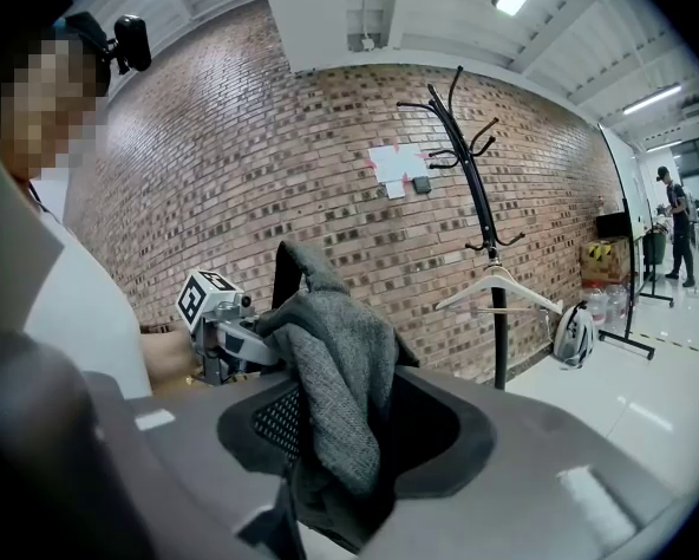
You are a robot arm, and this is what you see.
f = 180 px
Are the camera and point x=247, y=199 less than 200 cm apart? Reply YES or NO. YES.
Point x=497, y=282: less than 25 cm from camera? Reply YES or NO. NO.
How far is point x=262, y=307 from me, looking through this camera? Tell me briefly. Roughly 92.9 cm from the viewpoint.
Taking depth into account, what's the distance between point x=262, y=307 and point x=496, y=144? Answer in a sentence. I'd say 182.2 cm.
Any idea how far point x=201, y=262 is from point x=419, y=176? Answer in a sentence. It comes to 135.9 cm.
